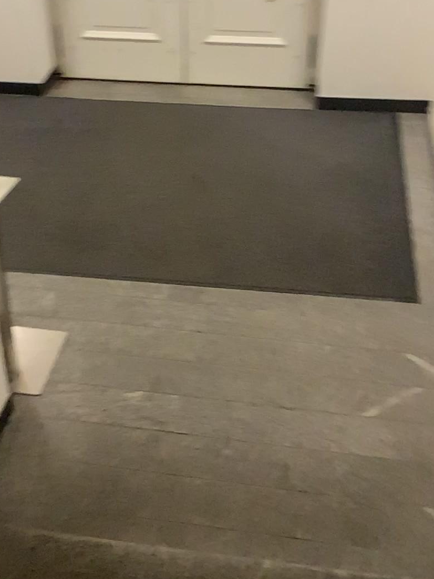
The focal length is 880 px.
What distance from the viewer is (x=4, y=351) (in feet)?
11.7

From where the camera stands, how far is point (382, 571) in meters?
2.90

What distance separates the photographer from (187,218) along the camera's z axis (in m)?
4.70

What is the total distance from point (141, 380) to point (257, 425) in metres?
0.54

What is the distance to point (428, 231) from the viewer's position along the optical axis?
15.1 feet

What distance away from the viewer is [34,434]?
3.44 m

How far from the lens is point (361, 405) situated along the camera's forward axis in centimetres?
362

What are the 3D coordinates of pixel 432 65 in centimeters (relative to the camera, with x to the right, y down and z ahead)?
(106, -110, 430)

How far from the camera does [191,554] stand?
2.91 m

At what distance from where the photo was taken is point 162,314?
4062mm

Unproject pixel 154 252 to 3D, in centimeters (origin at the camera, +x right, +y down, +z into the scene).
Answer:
(-32, -19, 444)

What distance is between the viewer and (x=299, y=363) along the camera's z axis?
3809mm

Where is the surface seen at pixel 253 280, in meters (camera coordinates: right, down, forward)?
(0.18, -0.04, 4.25)
